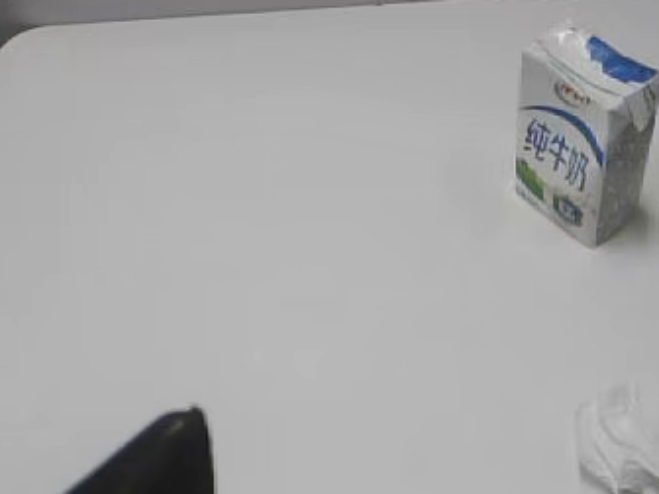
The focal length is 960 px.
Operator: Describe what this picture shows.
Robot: A small printed carton stands on a plain white surface, with a crumpled white item near the lower right corner and a dark shape at the bottom edge.
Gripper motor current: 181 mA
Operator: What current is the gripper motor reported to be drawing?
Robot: 181 mA
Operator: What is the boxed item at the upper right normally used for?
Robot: Holding milk for drinking.
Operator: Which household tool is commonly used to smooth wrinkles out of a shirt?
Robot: A clothes iron.
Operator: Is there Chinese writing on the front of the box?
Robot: Yes, there is.
Operator: Tell me how far into the scene the wad at 642,461 sits, measured from the camera. Measure in centimetres. Say it as you would aloud.
Robot: Thirty-nine centimetres.
